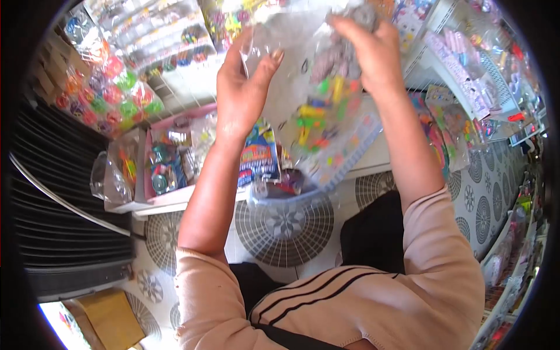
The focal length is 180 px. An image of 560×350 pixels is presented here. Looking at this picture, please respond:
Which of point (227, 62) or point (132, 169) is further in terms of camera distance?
point (132, 169)

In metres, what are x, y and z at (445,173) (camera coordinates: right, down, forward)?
(0.821, -0.024, 0.622)

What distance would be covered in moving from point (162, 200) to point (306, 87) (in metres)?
0.568

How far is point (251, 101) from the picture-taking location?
168 mm

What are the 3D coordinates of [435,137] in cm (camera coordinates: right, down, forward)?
(74.9, -19.8, 61.6)

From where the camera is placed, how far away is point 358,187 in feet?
2.316

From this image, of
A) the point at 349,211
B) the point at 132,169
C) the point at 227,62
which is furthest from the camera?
the point at 349,211

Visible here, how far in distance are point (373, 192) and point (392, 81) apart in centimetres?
64.9

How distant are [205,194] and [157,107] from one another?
1.620ft

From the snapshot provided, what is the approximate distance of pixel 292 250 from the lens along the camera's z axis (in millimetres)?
650

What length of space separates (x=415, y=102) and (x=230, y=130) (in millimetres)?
991

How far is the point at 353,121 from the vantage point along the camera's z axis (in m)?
0.482

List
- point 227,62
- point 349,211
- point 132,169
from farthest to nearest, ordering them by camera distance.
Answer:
point 349,211
point 132,169
point 227,62

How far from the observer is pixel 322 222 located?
678mm

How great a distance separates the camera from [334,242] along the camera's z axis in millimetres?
643

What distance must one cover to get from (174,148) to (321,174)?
19.12 inches

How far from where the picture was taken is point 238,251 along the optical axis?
0.645 metres

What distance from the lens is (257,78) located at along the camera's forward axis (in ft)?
0.529

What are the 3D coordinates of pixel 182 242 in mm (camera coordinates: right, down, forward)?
(-153, 98, 230)

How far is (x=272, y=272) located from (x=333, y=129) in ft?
1.842

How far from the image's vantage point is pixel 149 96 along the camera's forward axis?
0.407 meters
